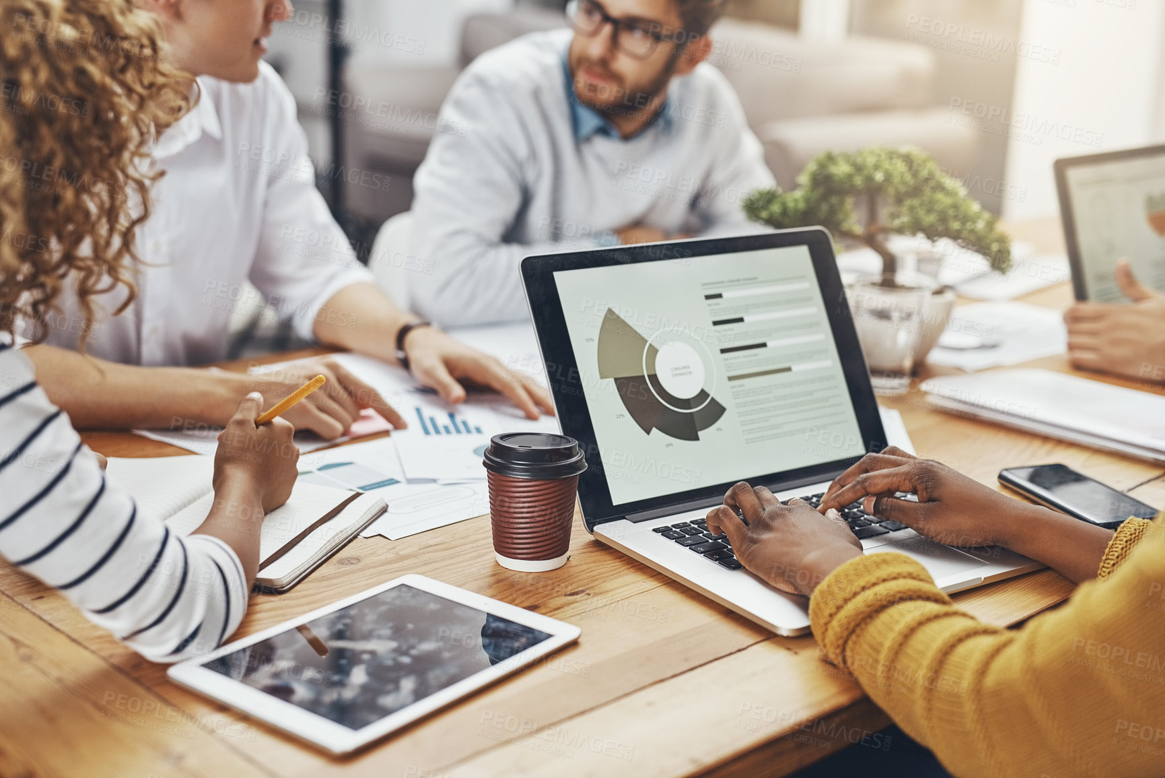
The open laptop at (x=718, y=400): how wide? The open laptop at (x=718, y=400) is roughly 28.9 centimetres across.
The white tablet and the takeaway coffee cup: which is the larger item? Of the white tablet and the takeaway coffee cup, the one you would call bigger is the white tablet.
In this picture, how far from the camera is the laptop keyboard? The laptop keyboard appears at a camera distance of 113.5 centimetres.
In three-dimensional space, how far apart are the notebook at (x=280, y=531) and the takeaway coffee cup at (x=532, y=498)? The direct distance between the notebook at (x=280, y=531) and the takeaway coffee cup at (x=532, y=498) works out to 19.2 centimetres.
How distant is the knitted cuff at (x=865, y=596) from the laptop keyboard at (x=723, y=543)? The direct distance between the laptop keyboard at (x=723, y=543) and the knitted cuff at (x=865, y=596) works out to 15.5 centimetres.
